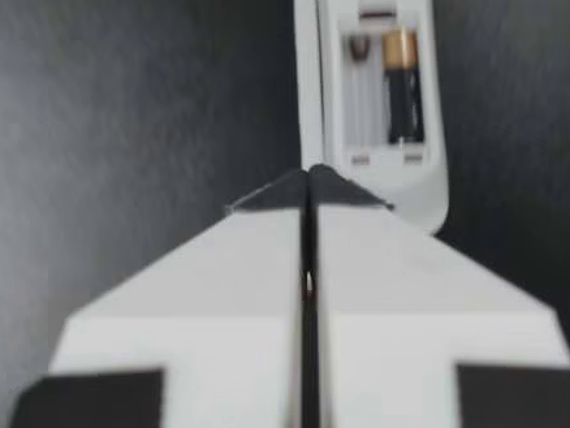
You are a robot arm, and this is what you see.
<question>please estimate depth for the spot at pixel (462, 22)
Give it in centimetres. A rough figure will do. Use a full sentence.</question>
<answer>The spot at pixel (462, 22) is at a depth of 35 centimetres.</answer>
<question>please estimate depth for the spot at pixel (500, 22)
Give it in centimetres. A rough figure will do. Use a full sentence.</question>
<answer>The spot at pixel (500, 22) is at a depth of 35 centimetres.</answer>
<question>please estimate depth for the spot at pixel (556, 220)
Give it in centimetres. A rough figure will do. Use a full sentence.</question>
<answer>The spot at pixel (556, 220) is at a depth of 33 centimetres.</answer>
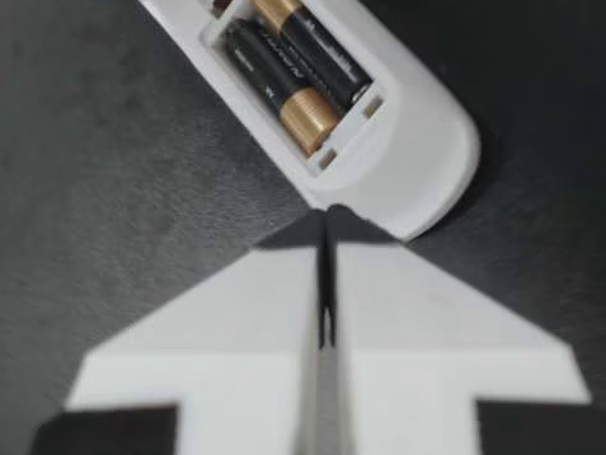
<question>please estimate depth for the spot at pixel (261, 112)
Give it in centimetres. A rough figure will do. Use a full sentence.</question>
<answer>The spot at pixel (261, 112) is at a depth of 24 centimetres.</answer>
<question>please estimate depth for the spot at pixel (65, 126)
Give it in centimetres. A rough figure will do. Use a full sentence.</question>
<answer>The spot at pixel (65, 126) is at a depth of 32 centimetres.</answer>
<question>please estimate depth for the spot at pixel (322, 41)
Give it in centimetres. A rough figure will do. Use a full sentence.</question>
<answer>The spot at pixel (322, 41) is at a depth of 23 centimetres.</answer>
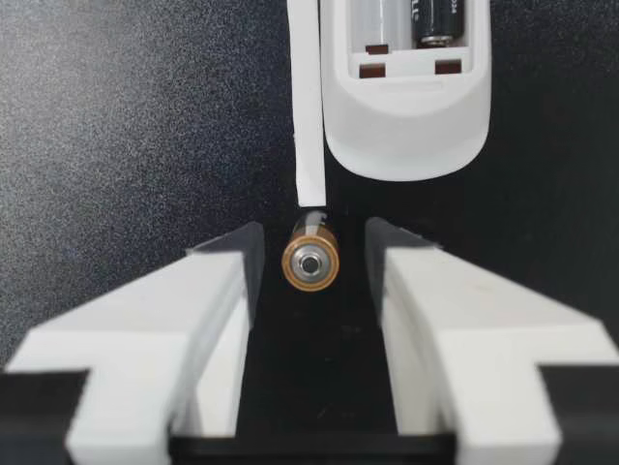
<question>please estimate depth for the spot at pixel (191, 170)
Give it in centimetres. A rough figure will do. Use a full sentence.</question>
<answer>The spot at pixel (191, 170) is at a depth of 19 centimetres.</answer>
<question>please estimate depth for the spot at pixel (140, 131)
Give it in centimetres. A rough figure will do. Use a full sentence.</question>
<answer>The spot at pixel (140, 131) is at a depth of 19 centimetres.</answer>
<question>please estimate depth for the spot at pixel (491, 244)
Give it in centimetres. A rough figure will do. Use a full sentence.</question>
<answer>The spot at pixel (491, 244) is at a depth of 19 centimetres.</answer>
